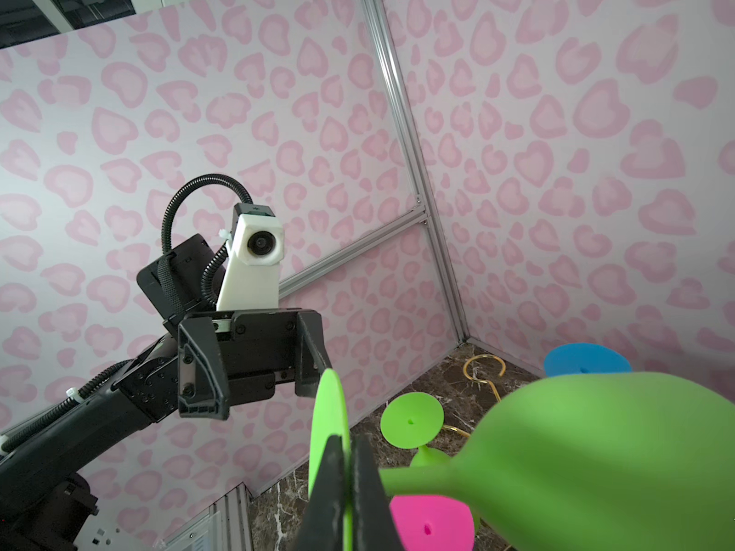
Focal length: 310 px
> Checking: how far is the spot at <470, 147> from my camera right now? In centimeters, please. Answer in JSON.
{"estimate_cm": 67.7}
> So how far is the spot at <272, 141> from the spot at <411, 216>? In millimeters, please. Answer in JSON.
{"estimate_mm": 385}
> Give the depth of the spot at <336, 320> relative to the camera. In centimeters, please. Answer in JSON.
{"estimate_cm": 81.4}
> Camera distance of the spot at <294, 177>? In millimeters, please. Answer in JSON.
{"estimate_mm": 705}
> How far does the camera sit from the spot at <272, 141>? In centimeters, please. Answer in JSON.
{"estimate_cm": 67.1}
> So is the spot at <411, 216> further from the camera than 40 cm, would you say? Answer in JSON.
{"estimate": true}
